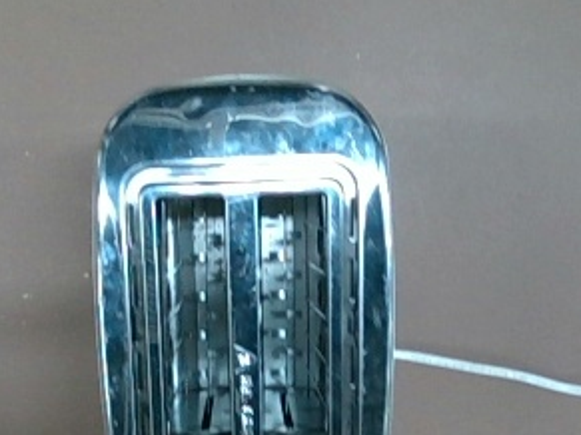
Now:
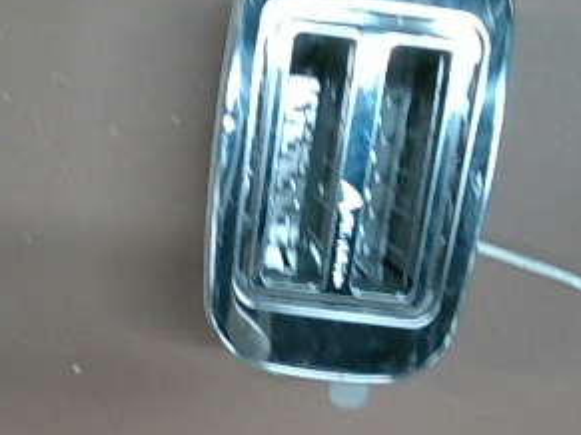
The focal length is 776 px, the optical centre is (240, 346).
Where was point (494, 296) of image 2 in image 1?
[447, 404]
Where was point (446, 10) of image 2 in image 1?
[308, 155]
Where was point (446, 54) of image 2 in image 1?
[321, 195]
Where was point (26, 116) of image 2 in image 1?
out of view
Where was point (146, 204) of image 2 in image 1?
[69, 363]
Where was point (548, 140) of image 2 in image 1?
[472, 240]
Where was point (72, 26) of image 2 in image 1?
out of view
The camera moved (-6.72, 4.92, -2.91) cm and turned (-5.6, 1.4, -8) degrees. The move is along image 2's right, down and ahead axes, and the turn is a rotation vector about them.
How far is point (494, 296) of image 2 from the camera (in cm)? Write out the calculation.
Match in image 1: (447, 404)
Lens distortion: small
Without the rotation = (447, 404) rotated by (5.6, -1.4, 8) degrees = (421, 355)
Shift in x = 421 - 494 = -73 px
Pixels from centre = 421 - 240 = 181 px
Depth = (focal length * move right - pixels from centre * move ahead) / shift = (776 * (-6.72) - 181 * (-2.91)) / (-73) = (-5214.72 - (-526.71)) / (-73) = -4688.01 / (-73) = 64.2 cm
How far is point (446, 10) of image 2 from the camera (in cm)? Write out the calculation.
Match in image 1: (308, 155)
Lens distortion: small
Without the rotation = (308, 155) rotated by (5.6, -1.4, 8) degrees = (323, 84)
Shift in x = 323 - 446 = -123 px
Pixels from centre = 323 - 240 = 83 px
Depth = (focal length * move right - pixels from centre * move ahead) / shift = (776 * (-6.72) - 83 * (-2.91)) / (-123) = (-5214.72 - (-241.53)) / (-123) = -4973.19 / (-123) = 40.4 cm
